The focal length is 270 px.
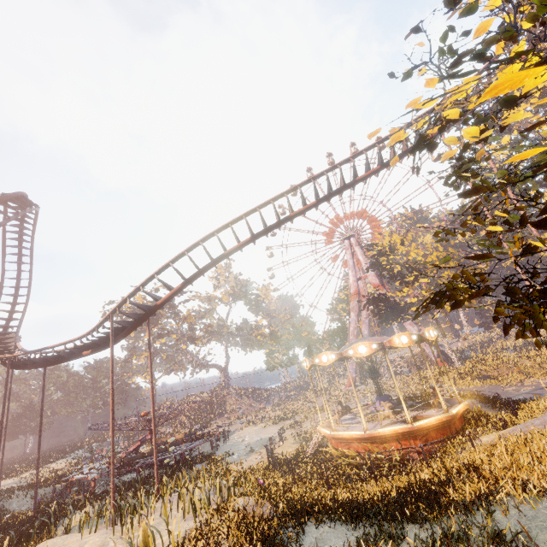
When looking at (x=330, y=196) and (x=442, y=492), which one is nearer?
(x=442, y=492)

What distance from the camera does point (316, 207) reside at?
17188mm

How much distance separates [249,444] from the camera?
2217 cm

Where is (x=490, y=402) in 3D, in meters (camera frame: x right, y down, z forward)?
(12.24, 7.31, 15.45)

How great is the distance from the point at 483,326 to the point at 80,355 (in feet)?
215

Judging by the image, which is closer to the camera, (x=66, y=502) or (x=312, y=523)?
(x=312, y=523)

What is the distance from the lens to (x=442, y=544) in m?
4.66

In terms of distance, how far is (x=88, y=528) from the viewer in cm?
1254

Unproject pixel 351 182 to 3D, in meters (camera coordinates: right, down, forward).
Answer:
(4.67, -5.44, 16.34)

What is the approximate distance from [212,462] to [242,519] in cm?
1114

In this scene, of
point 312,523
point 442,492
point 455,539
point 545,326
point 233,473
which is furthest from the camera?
point 233,473

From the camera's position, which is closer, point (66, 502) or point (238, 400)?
point (66, 502)

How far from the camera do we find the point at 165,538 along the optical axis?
8.71 m

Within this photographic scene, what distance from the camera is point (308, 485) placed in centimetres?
1261

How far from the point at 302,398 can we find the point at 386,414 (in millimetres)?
32298

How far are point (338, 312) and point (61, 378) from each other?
75.0 m

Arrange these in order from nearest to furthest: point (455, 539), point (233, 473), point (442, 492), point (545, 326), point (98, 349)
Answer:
point (545, 326)
point (455, 539)
point (442, 492)
point (233, 473)
point (98, 349)

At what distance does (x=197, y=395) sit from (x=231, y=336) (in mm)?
15036

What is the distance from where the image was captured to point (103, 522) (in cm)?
1235

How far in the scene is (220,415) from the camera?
1966 inches

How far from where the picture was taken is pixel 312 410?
3034 centimetres

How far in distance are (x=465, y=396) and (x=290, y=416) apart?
18.5 metres

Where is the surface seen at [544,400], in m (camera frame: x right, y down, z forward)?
(13.21, 6.20, 13.36)
